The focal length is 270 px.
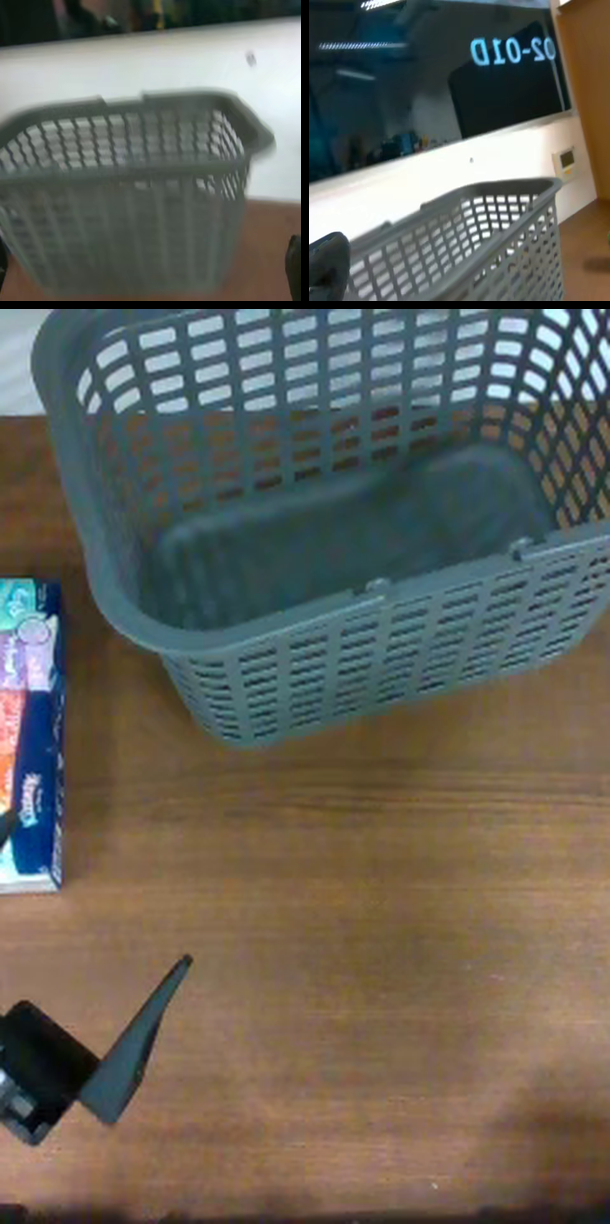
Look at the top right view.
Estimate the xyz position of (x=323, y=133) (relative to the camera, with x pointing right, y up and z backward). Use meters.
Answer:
(-0.290, 0.037, -0.636)

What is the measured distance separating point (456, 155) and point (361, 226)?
0.948 feet

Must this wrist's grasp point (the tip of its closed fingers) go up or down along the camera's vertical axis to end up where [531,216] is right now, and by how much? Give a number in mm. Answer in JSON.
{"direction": "down", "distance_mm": 71}

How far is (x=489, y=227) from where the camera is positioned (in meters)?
0.707

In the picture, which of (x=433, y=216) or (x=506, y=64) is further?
(x=506, y=64)

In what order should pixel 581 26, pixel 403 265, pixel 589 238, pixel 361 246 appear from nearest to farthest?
pixel 361 246 → pixel 403 265 → pixel 589 238 → pixel 581 26

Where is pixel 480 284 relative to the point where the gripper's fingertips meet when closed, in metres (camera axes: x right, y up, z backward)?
(0.012, -0.131, -0.238)

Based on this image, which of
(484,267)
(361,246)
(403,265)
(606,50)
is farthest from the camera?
(606,50)

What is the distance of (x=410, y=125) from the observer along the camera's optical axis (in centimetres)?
73.0

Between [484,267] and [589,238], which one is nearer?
[484,267]

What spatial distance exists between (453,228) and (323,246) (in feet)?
2.002

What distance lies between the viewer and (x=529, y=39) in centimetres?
95.0

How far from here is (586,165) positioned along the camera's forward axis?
105.1 cm

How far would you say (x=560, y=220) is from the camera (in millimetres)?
962

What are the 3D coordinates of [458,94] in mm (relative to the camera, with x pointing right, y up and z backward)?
(-1, 164, -802)

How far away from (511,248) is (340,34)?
0.599 meters

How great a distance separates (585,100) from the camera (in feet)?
3.324

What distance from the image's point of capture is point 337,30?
65.9cm

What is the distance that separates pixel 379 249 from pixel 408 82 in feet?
1.356

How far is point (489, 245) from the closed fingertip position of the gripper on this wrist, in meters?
0.268

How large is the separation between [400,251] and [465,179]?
10.81 inches

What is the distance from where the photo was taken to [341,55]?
0.661m

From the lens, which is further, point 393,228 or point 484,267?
point 393,228

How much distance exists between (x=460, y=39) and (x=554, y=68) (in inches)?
16.13

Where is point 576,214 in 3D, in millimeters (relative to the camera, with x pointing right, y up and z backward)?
(449, -248, -993)

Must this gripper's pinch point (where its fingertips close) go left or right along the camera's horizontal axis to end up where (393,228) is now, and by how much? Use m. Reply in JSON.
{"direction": "left", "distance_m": 0.142}

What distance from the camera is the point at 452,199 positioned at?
0.685 meters
